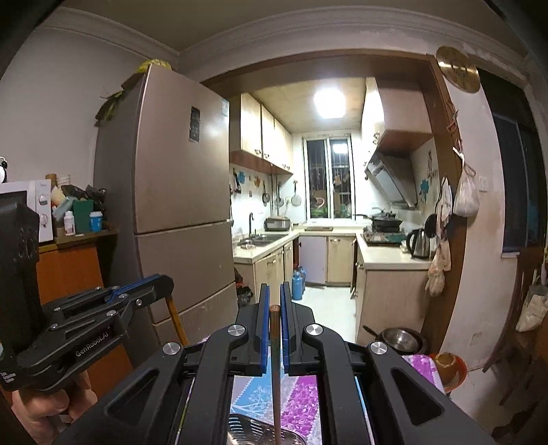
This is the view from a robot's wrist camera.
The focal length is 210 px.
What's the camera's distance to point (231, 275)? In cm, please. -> 113.2 cm
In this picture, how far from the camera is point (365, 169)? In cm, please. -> 268.6 cm
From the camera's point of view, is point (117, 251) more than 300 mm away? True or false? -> true
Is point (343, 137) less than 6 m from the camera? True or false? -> true
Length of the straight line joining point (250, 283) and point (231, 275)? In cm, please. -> 48.3 cm
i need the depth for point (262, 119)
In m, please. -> 2.047 m
